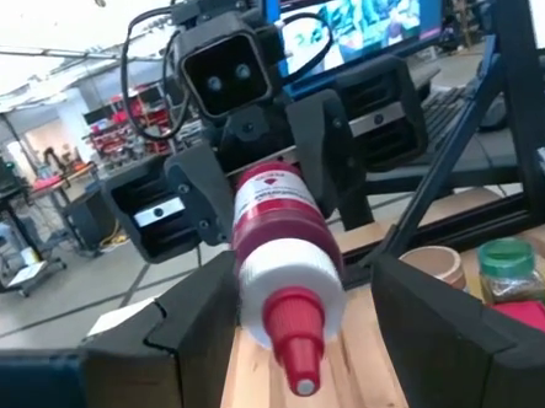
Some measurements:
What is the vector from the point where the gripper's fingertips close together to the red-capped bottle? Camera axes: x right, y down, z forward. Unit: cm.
(-0.5, -0.4, -0.8)
